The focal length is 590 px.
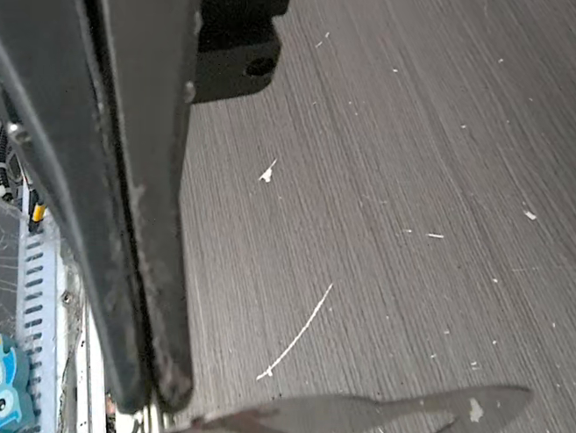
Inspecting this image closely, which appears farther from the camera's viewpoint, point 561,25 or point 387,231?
point 561,25

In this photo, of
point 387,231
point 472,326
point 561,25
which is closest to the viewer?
point 472,326

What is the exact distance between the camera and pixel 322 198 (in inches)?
17.97

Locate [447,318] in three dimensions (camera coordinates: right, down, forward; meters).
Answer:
(0.093, 0.057, 0.409)

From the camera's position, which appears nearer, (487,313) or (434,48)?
(487,313)

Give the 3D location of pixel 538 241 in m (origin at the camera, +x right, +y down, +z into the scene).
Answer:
(0.150, 0.011, 0.416)

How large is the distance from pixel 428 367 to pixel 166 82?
1.120 feet

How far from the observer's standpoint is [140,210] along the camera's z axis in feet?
0.285

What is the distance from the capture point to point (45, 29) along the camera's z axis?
8.4cm

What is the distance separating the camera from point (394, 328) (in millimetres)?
413

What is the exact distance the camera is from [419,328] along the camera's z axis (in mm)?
410

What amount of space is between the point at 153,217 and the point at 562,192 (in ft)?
1.268

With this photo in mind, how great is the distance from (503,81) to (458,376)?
0.200 m

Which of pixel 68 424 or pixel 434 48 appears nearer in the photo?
pixel 68 424

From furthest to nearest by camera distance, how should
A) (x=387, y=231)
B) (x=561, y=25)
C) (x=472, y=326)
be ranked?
(x=561, y=25) > (x=387, y=231) > (x=472, y=326)

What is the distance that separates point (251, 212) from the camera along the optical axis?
0.465m

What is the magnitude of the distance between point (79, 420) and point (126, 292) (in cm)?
38.6

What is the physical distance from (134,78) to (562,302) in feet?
1.200

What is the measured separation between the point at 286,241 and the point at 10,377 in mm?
227

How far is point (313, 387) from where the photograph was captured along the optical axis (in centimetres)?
40.9

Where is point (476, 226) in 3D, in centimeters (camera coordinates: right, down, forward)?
(11.7, 0.3, 42.7)

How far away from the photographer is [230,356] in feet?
1.399

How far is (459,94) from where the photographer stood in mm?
465
